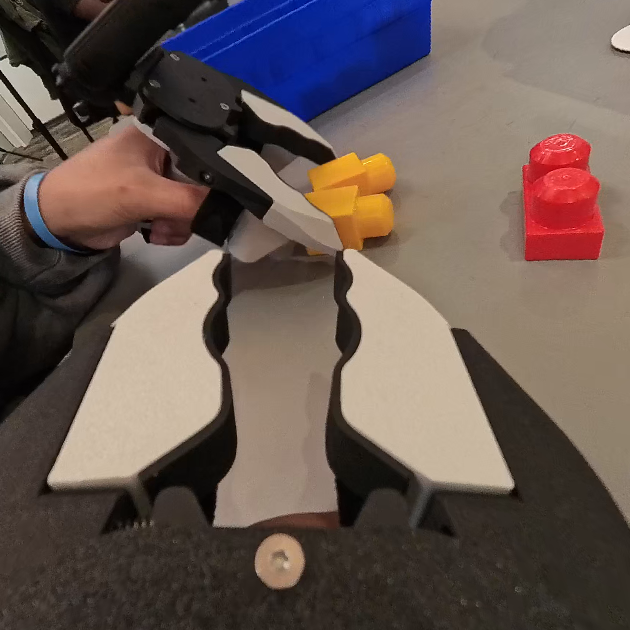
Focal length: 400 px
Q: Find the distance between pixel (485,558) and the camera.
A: about 5.4 cm
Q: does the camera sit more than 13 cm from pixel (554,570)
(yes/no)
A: no
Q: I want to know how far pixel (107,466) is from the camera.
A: about 6.3 cm
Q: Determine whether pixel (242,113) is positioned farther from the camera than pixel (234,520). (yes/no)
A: yes
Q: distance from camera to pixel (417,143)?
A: about 32.9 cm
